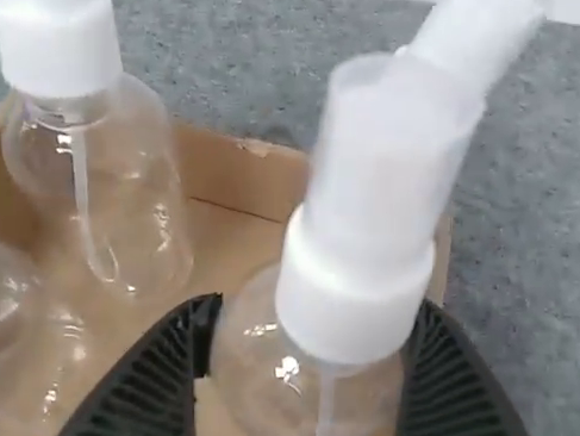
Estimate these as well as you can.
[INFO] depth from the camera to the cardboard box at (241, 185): 29.5 centimetres
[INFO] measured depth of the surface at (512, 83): 35.8 centimetres
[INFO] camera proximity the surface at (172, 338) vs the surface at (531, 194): the surface at (172, 338)
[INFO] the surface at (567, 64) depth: 36.7 centimetres
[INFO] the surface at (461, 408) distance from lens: 9.1 centimetres
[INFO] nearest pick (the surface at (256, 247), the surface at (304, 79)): the surface at (256, 247)
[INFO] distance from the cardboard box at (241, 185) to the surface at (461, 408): 21.7 centimetres
